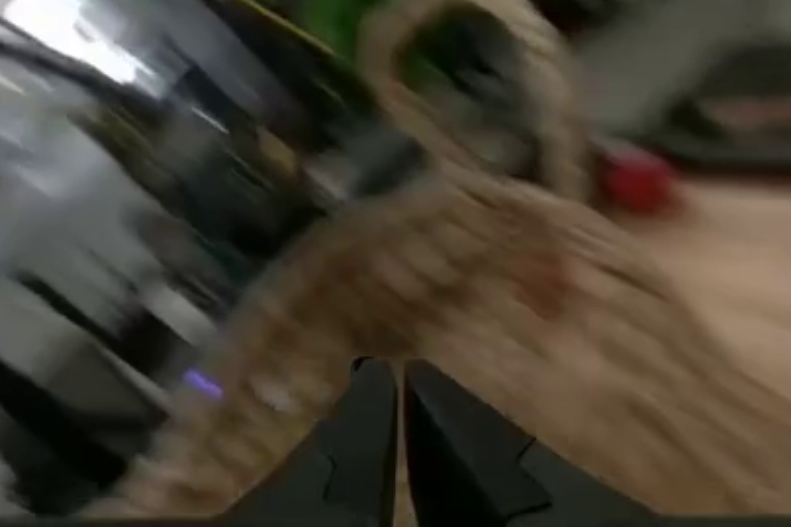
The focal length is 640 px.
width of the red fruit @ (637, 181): 0.068 m
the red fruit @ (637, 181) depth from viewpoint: 0.622 m
